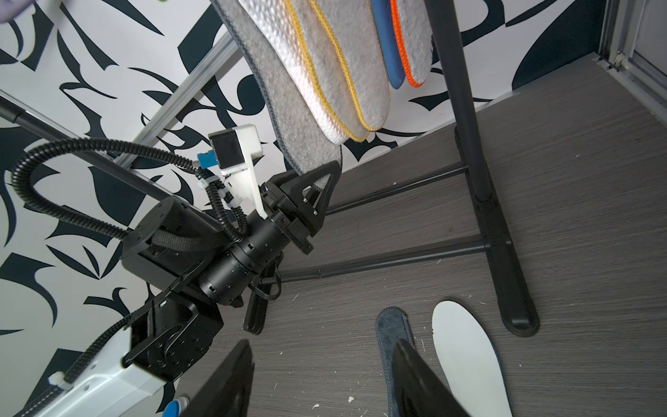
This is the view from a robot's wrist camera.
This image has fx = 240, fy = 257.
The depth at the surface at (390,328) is 16.9 inches.
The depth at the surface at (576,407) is 11.0 inches.
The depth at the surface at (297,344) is 20.7 inches.
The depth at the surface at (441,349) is 14.4 inches.
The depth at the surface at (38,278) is 22.5 inches.
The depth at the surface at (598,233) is 13.4 inches.
